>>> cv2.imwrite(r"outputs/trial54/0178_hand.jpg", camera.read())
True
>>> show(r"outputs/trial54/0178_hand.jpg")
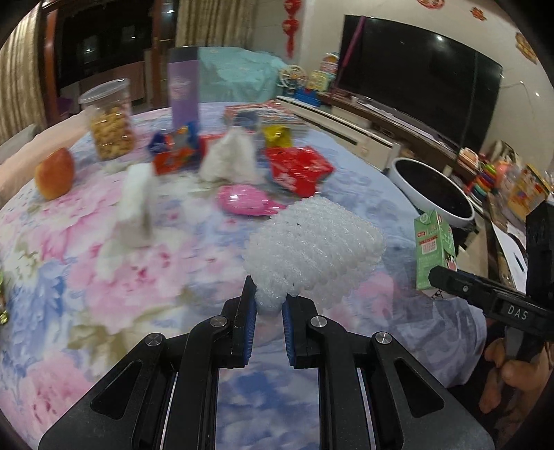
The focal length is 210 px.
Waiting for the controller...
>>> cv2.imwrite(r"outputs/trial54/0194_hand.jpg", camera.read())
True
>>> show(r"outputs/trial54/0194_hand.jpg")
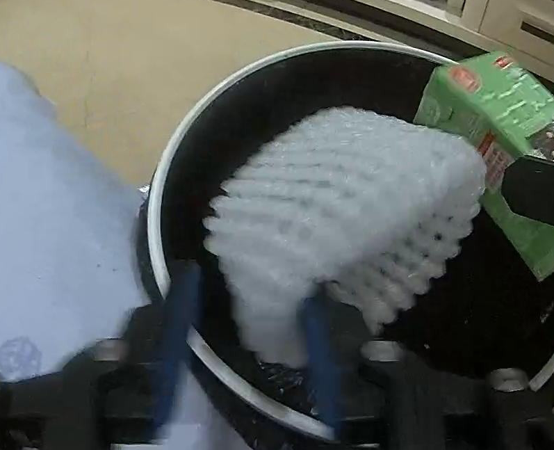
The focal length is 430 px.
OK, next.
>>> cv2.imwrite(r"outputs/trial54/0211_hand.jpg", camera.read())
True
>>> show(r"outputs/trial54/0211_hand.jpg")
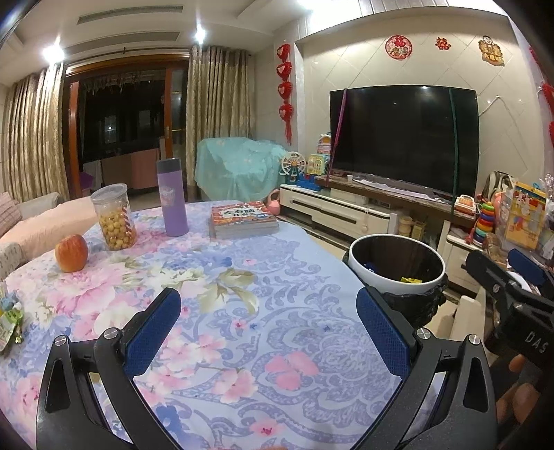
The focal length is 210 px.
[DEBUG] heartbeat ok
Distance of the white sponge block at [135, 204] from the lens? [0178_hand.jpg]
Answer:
16.2 centimeters
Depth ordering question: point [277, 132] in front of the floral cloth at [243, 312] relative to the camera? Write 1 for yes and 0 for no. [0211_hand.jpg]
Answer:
0
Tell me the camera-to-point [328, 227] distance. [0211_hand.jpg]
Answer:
164.8 centimeters
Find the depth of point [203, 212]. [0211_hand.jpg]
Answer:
66.5 centimeters
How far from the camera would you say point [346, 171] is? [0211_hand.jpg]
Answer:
154.7 centimeters
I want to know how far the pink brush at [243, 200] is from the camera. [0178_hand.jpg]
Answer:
22.9 centimeters
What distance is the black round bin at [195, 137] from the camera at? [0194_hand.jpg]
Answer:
19.3 centimeters
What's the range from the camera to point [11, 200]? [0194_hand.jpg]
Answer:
18.7 centimeters
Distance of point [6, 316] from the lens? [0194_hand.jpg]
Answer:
15.6 centimeters
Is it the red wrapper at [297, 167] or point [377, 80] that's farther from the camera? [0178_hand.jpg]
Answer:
Point [377, 80]
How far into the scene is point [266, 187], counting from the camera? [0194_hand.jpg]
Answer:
13.8 centimeters
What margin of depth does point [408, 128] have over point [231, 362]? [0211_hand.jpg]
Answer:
85.3 centimeters
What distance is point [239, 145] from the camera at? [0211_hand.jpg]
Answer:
224.9 centimeters
